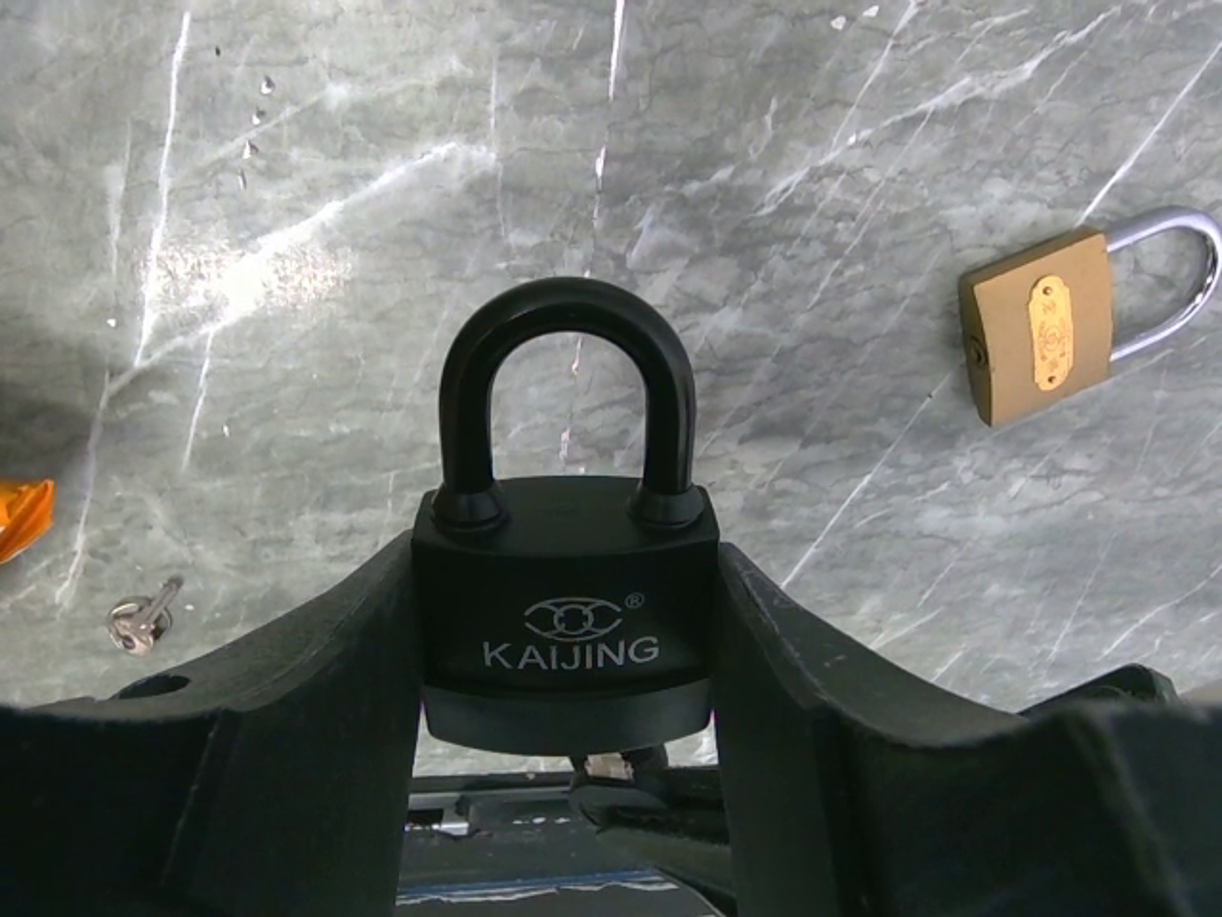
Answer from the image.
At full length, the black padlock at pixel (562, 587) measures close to 3.3 in.
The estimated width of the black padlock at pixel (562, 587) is 2.1 in.
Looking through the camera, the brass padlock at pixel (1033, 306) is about 10.9 in away.
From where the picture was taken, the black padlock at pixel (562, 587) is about 4.9 in away.
